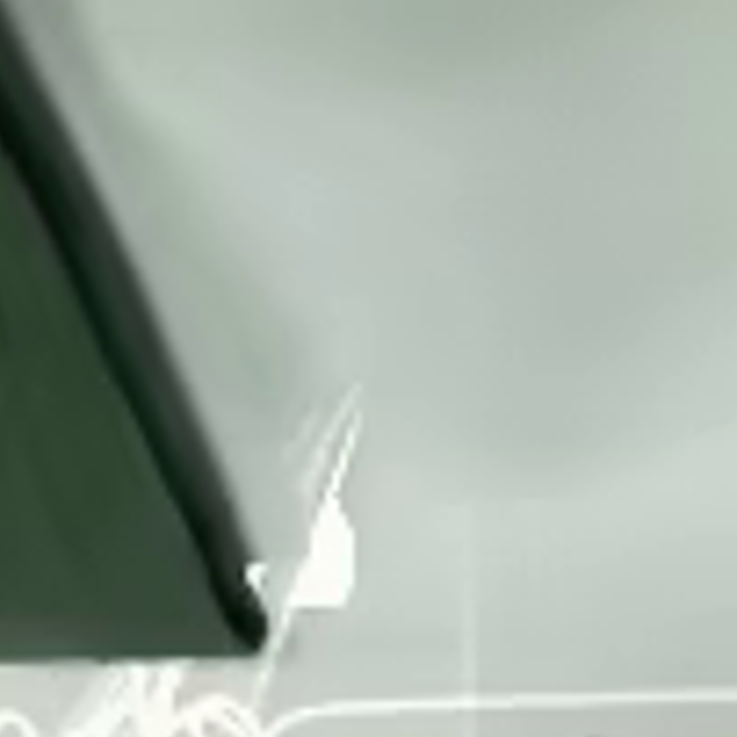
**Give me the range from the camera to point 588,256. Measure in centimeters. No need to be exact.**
Estimated at 17cm.

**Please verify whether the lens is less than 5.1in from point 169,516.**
No.

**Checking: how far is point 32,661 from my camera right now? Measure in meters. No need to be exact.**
Somewhere near 0.24m.

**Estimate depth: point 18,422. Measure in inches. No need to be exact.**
Maybe 8in.

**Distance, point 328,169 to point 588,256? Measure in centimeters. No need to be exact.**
Straight line: 3cm.

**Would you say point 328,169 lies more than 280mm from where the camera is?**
No.

